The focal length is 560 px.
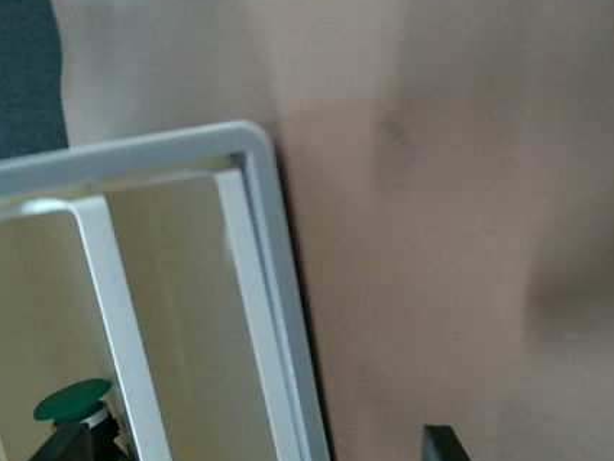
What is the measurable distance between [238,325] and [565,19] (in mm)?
193

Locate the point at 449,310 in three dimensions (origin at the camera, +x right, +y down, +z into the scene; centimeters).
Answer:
(4.9, 2.8, 19.5)

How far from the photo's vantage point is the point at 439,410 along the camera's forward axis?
21.1 cm

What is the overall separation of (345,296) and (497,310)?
8.1 centimetres

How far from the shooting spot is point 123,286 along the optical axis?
0.225 meters

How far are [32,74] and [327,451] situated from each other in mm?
595

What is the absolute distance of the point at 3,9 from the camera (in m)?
0.648

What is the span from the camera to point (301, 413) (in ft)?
0.902

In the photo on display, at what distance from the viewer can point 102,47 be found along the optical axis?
1.485 feet

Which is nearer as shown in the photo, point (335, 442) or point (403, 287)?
point (403, 287)

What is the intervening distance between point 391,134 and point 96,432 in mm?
201

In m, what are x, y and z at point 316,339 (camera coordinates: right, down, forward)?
(0.005, 0.054, 0.276)

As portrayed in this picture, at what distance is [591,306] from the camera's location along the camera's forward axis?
0.496ft

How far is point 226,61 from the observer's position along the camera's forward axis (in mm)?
288

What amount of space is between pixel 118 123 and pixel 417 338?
0.348 meters

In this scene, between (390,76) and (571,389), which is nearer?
(571,389)

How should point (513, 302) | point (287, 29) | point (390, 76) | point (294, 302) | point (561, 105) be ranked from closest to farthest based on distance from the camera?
1. point (561, 105)
2. point (513, 302)
3. point (390, 76)
4. point (287, 29)
5. point (294, 302)

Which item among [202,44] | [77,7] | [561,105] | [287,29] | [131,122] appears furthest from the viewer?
[77,7]

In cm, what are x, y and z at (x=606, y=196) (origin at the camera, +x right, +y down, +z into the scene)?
(7.5, -0.8, 14.2)

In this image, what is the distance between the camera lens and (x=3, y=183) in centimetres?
19.8

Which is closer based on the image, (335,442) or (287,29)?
(287,29)

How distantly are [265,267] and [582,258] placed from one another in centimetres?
14.8

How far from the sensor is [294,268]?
0.276 meters
